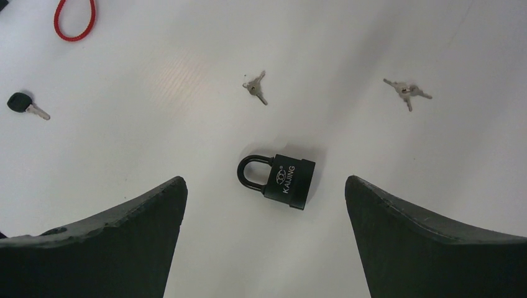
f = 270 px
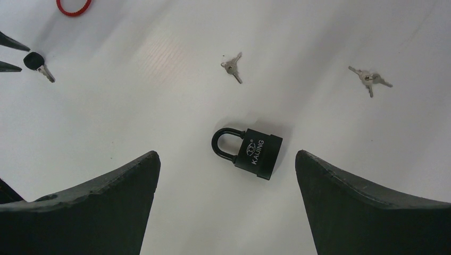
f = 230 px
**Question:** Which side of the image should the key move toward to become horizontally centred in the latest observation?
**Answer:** right

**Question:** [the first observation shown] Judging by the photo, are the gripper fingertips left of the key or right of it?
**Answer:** right

